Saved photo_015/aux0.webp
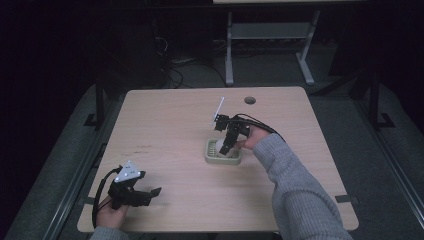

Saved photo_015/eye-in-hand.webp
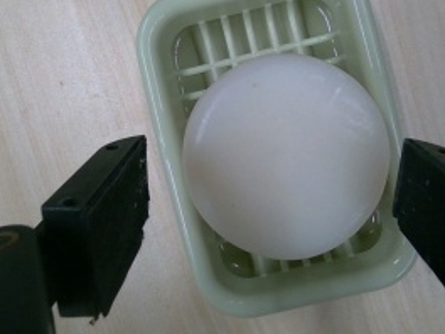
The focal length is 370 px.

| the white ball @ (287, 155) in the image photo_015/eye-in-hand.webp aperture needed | 2.5 in. |
